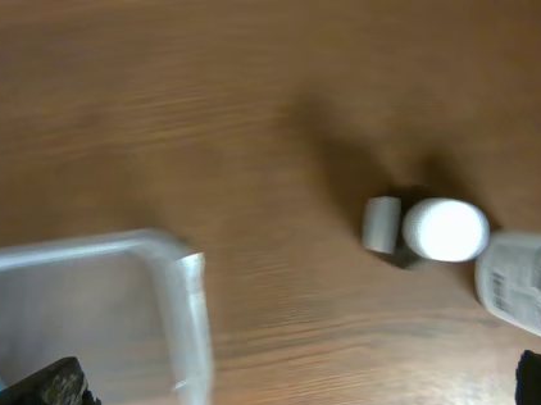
Along the approach direction, how far is the white cap located at (446, 223) past the fingertips? Use cm. 11.4 centimeters
How should I move, left or right, to get my gripper in line with the white cap located at (446, 223)? right
